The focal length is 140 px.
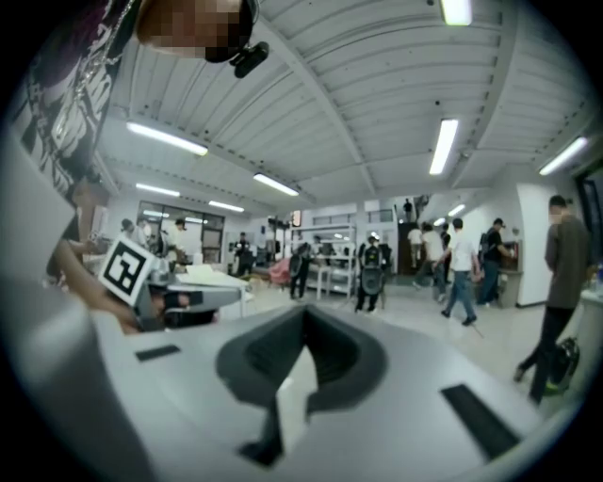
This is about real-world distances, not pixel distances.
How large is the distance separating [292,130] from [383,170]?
210.9cm

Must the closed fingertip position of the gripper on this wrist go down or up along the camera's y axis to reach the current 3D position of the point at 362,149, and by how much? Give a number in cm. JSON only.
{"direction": "up", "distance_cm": 157.6}

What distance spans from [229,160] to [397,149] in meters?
3.024

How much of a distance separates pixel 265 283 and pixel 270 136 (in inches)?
164.28

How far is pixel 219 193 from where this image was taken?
389.1 cm

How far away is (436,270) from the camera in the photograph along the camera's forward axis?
3.404m

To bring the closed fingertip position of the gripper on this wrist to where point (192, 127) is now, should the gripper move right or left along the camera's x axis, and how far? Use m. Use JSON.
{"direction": "left", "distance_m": 1.746}

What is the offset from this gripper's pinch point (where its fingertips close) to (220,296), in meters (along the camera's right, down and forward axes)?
(-0.108, 0.027, 0.059)

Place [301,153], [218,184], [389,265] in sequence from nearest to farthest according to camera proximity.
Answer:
[301,153]
[218,184]
[389,265]

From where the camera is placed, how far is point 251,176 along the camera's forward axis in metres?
3.234

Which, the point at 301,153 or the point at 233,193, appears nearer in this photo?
the point at 301,153

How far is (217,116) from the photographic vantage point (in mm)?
1422

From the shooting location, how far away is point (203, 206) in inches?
188.23

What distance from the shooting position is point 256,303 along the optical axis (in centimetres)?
281.0

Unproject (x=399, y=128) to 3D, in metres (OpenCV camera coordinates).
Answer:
(1.350, -1.575, 1.536)

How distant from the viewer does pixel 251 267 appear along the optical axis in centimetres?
347.3

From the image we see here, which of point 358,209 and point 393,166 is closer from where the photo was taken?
point 393,166

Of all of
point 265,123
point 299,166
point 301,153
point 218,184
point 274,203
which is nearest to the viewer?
point 265,123

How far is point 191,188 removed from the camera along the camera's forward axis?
3241 millimetres

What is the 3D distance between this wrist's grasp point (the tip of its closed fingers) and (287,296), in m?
3.605

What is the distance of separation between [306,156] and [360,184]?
1.783 meters

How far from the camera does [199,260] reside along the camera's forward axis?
456.0cm

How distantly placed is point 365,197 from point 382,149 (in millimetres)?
1810

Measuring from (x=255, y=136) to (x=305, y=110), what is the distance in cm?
91.6

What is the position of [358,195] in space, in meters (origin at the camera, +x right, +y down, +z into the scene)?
(1.528, -1.206, 3.900)

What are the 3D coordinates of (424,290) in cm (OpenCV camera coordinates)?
(290.5, 132.5, 275.5)

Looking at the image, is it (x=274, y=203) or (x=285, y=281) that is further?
(x=274, y=203)
